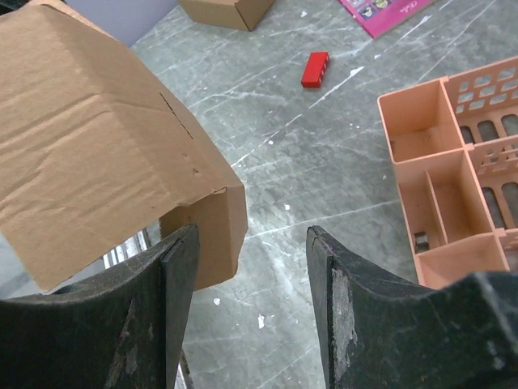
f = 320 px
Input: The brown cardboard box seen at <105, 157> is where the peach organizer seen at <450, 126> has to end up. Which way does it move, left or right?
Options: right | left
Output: left
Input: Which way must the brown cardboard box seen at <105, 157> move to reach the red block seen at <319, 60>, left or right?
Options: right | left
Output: right
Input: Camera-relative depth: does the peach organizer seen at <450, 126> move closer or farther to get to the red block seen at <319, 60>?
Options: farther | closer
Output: farther
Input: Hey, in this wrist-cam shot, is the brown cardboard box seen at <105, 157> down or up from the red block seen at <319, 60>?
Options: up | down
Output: down
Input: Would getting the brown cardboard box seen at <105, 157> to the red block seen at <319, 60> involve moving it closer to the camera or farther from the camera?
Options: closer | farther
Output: farther
